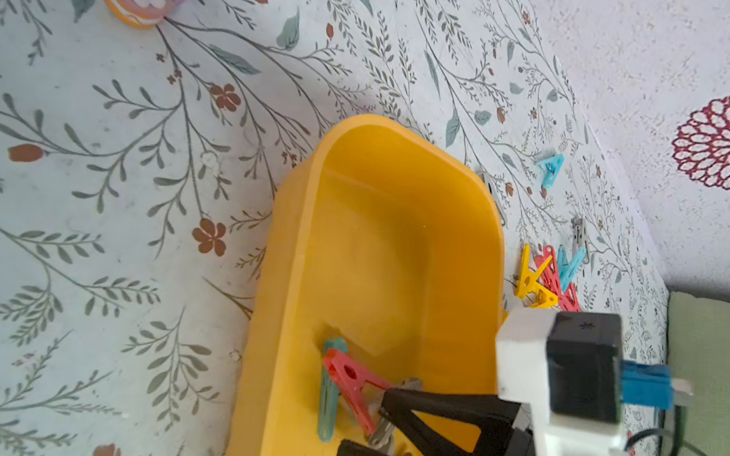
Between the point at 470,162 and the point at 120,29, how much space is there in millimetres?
274

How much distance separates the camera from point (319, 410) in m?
0.25

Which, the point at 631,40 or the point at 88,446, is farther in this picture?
the point at 631,40

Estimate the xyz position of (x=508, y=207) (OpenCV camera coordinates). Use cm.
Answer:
(15.3, -2.0, 42.5)

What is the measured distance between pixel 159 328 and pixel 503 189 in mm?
327

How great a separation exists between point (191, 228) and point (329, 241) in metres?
0.07

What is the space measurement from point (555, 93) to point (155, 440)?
0.53 meters

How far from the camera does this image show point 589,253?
53.3 cm

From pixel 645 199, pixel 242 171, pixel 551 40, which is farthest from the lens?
pixel 645 199

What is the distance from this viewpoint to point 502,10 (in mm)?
463

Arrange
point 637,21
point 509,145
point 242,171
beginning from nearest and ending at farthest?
1. point 242,171
2. point 509,145
3. point 637,21

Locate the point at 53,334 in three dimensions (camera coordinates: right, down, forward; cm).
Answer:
(-13.0, 4.4, 19.8)

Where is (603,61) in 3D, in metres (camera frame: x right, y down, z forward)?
(0.332, -0.217, 0.547)

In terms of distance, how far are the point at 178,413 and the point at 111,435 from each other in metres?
0.03

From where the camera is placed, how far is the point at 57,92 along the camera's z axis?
0.21m

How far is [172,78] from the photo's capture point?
0.24 m

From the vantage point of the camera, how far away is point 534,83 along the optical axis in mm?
486

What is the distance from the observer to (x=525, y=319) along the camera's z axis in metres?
0.15

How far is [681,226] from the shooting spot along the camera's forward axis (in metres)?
0.67

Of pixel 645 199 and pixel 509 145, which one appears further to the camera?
pixel 645 199

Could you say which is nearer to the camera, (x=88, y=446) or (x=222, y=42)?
(x=88, y=446)

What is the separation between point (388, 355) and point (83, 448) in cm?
16.6

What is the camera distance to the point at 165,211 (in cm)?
23.1
